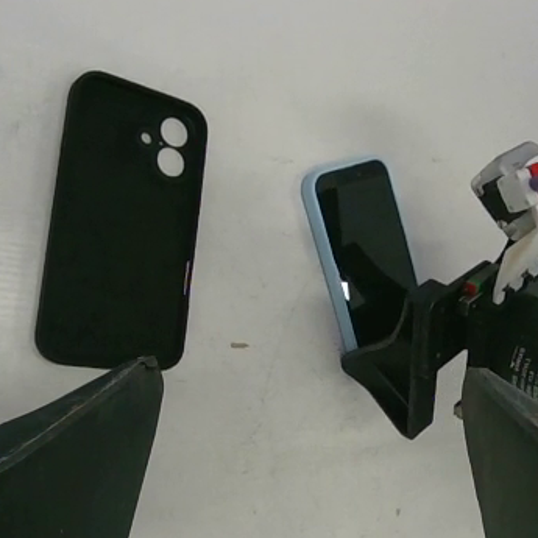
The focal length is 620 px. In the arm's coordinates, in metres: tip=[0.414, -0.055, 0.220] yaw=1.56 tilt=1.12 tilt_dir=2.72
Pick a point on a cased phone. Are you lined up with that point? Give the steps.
Cased phone: pixel (361, 247)
Spot straight below the gripper: (64, 367)
Gap right in the image ≈ 0.189 m
Gap up in the image ≈ 0.082 m
Image right, in the arm's axes = (cos(yaw), sin(yaw)) = (cos(1.56), sin(1.56)) = (0.011, 1.000)
Image up, in the arm's axes = (-sin(yaw), cos(yaw)) = (-1.000, 0.011)
Move = gap right × image right + gap up × image up = 0.189 × (0.011, 1.000) + 0.082 × (-1.000, 0.011) = (-0.080, 0.190) m
New position = tip + move = (0.414, -0.055) + (-0.080, 0.190) = (0.334, 0.135) m
Length of the move = √((-0.080)² + 0.190²) = 0.206 m
Lined up (within 0.02 m)? 0.206 ≥ 0.02, so no
